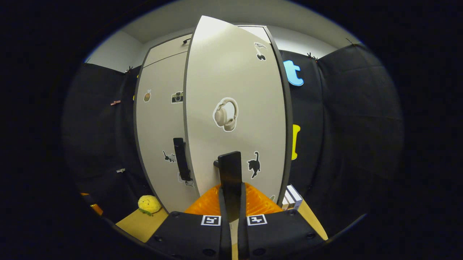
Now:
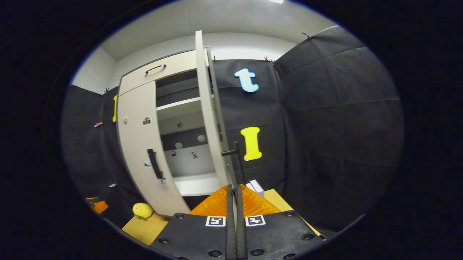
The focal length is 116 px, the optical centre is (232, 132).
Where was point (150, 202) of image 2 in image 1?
[159, 196]
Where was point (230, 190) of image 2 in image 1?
on the gripper
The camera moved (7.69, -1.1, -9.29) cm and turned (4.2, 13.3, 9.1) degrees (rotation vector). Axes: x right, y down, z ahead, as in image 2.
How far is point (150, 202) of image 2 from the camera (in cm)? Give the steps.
In image 1: (159, 196)
Lens distortion: too large to triangulate
Estimated depth ≈ 35.8 cm
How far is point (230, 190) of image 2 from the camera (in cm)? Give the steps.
In image 1: it moves with the camera, so can't triangulate
Estimated depth ≈ 11.4 cm
